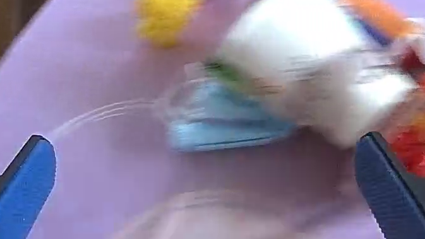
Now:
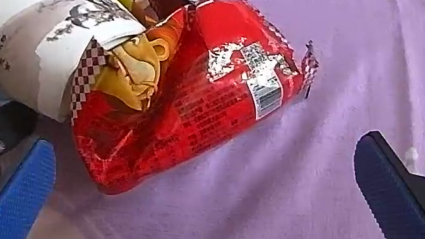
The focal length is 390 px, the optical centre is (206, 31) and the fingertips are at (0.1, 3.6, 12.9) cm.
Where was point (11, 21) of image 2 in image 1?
[321, 61]
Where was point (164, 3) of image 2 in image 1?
[415, 66]
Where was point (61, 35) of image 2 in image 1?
[365, 81]
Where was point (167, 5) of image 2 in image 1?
[414, 67]
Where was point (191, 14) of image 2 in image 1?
out of view
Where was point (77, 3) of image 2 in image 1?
[366, 56]
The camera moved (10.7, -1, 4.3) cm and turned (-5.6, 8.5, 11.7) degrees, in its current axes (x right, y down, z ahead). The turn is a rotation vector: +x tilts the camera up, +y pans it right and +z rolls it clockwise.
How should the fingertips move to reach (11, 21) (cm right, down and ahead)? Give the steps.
In image 1: (321, 61)
Lens distortion: too large to triangulate
Depth by eye: about 14.4 cm
Right of the camera: about -7.9 cm
Down from the camera: about -0.4 cm
Offset = (right, down, depth) - fingertips = (-7.9, -0.4, 14.4) - (0.1, 3.6, 12.9) = (-8.0, -4.0, 1.5) cm
Between the fingers? no
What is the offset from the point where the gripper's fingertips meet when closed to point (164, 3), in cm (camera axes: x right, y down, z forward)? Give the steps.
In image 1: (415, 66)
Lens distortion: too large to triangulate
Depth by eye: about 17.1 cm
Right of the camera = (x - centre x) * depth / focal length = (164 - 206) * 17.1 / 390 = -1.8 cm
Down from the camera = (y - centre y) * depth / focal length = (3 - 31) * 17.1 / 390 = -1.2 cm
Offset = (right, down, depth) - fingertips = (-1.8, -1.2, 17.1) - (0.1, 3.6, 12.9) = (-1.9, -4.8, 4.2) cm
Between the fingers? no
